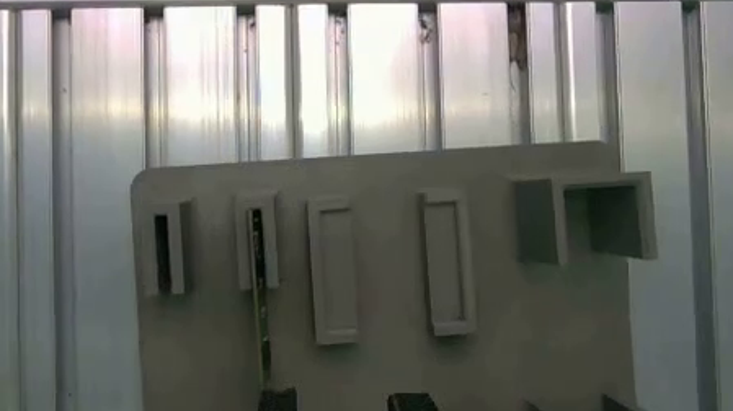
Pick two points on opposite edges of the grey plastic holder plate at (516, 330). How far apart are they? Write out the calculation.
Real size: about 20.5 cm
Edge pixels: (145, 365), (629, 337)
Size in pixels = sqrt((629 - 145)^2 + (365 - 337)^2) = 485 px
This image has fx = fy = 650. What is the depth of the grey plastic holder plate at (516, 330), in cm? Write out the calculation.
Distance = focal length * real size / size in pixels = 650 * 20.5 / 485 = 27.5 cm
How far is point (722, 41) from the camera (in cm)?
28.9
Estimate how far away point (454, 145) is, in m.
0.281
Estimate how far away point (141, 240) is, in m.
0.269
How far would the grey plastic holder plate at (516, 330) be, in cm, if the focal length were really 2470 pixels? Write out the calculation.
Distance = focal length * real size / size in pixels = 2470 * 20.5 / 485 = 104.4 cm
